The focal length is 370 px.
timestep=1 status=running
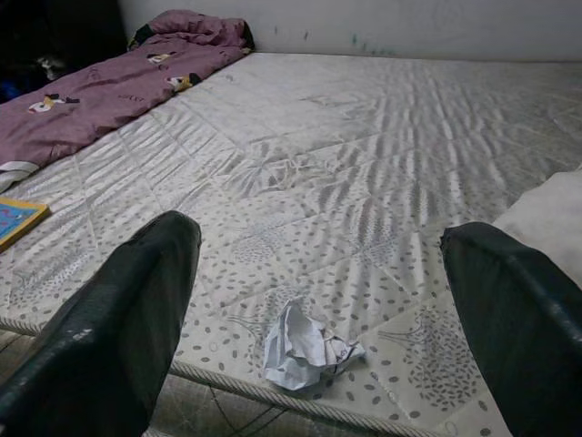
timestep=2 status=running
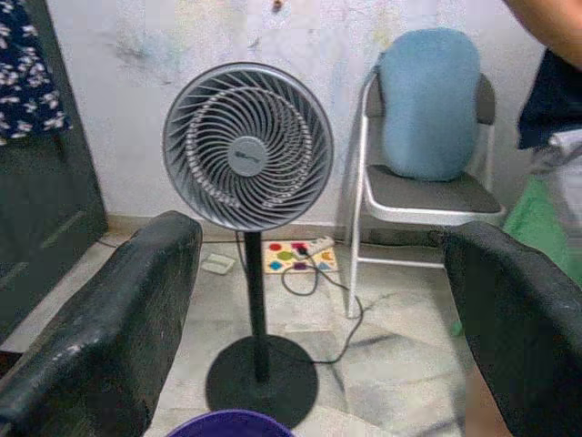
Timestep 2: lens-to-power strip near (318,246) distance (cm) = 142.3
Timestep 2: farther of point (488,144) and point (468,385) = point (488,144)
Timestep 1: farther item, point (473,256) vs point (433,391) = point (433,391)
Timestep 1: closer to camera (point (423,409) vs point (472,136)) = point (423,409)
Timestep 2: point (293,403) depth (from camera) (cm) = 88.4
